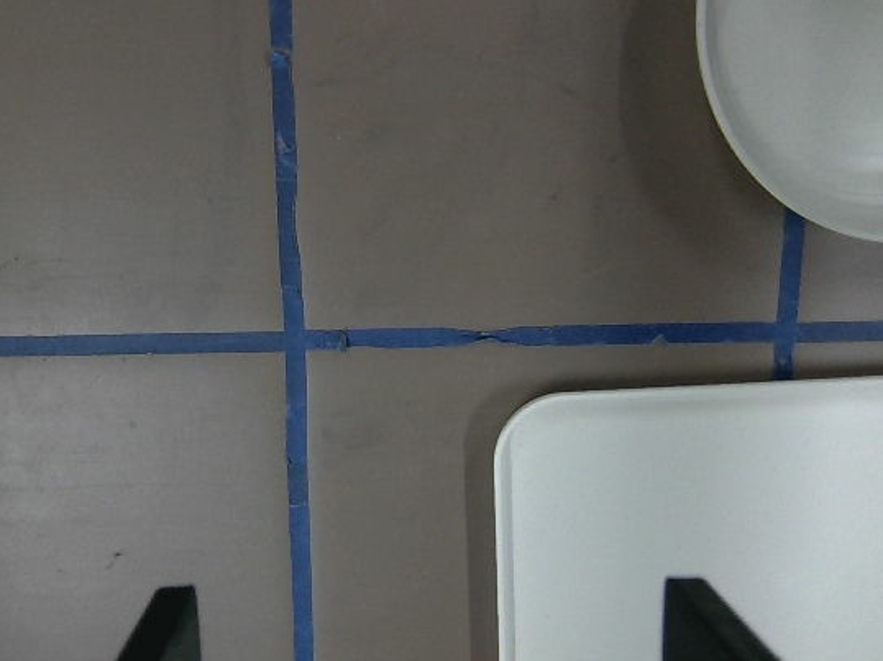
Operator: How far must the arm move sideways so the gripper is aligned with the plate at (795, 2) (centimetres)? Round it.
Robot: right: 18
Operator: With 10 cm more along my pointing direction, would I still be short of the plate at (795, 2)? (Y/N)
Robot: Y
